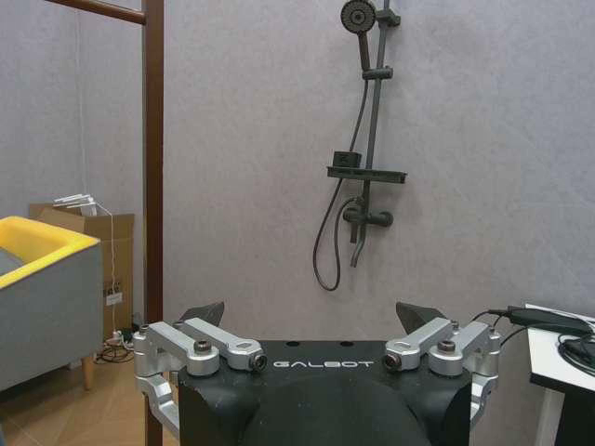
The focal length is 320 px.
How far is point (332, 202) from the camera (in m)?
1.280
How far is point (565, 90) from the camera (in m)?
0.905
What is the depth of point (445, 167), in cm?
107.4
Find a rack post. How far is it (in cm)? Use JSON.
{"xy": [153, 158], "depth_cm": 66.6}
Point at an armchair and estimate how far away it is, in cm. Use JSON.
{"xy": [46, 297], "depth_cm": 127.8}
